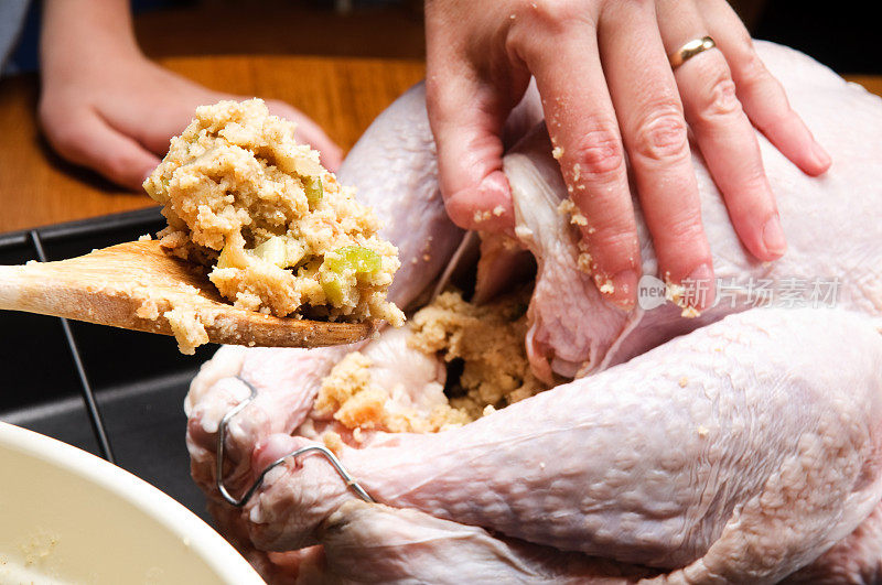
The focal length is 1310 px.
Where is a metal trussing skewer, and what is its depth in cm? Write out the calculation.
Location: (276, 463)
Opposite edges: (217, 442), (373, 498)
Size in the image = sqrt((373 - 217)**2 + (498 - 442)**2) = 166 px
True size ~ 5.2 cm
Distance = focal length * true size / size in the image = 1310 * 5.2 / 166 = 41.0 cm
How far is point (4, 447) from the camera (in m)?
0.348
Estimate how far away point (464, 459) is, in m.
0.406
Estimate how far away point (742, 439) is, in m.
0.402
